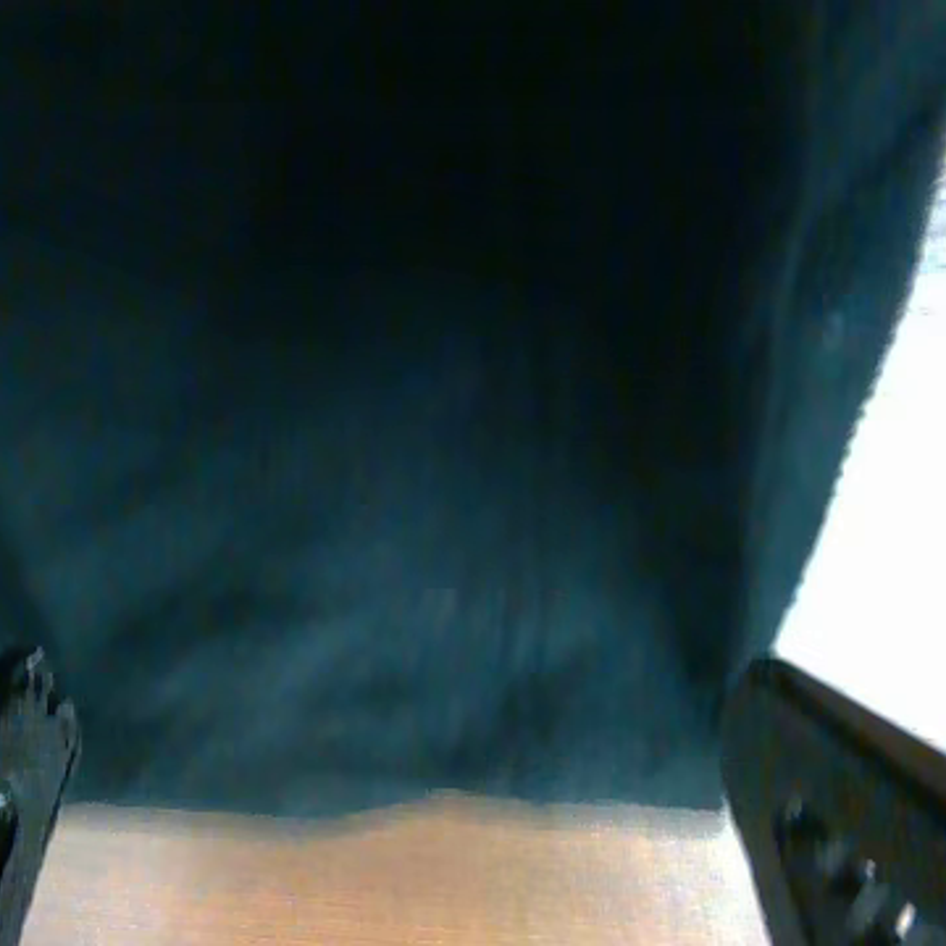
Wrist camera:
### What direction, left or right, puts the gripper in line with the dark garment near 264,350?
left

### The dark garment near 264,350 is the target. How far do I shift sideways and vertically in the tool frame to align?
0.013 m left / 0.047 m up

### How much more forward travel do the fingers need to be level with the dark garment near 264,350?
0.009 m

